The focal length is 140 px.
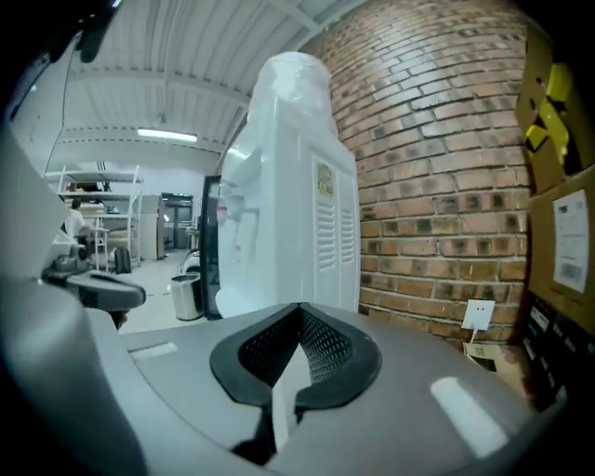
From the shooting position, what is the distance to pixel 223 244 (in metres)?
0.37

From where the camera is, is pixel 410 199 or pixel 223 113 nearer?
pixel 410 199

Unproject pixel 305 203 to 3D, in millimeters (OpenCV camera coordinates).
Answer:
(8, -47, 212)

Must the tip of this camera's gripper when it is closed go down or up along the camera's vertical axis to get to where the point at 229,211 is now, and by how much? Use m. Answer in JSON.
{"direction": "up", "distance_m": 0.091}

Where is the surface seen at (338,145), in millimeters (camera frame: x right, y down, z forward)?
(93, -211, 295)

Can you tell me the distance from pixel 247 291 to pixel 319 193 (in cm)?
25.4

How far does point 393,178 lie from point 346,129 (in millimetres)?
311

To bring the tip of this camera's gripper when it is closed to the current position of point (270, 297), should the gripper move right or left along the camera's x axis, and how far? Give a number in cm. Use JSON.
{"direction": "left", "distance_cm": 3.2}

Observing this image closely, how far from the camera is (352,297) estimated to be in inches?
12.77

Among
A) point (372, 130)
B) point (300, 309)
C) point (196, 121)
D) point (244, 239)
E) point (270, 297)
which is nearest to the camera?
point (300, 309)

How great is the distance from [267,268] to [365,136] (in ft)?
1.92

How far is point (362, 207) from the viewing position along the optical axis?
0.49 metres

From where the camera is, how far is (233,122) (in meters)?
2.15

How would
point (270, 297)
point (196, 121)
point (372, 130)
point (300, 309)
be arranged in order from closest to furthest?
1. point (300, 309)
2. point (270, 297)
3. point (372, 130)
4. point (196, 121)

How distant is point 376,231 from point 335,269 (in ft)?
0.91

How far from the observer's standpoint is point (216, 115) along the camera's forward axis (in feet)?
6.32

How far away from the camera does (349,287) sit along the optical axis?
0.31m

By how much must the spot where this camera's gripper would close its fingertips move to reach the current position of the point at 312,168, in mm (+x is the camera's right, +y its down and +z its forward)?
(29, -165, 120)

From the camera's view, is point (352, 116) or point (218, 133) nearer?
point (352, 116)

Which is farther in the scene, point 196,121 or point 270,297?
point 196,121

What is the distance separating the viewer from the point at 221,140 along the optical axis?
8.933 ft

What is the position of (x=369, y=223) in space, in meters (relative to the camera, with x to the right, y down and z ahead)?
(0.248, -0.037, 0.468)

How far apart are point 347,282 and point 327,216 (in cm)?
16.3

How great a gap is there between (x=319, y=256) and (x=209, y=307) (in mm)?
1020

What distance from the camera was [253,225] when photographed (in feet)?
0.90

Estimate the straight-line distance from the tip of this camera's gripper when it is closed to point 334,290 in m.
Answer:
0.18

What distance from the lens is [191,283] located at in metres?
0.82
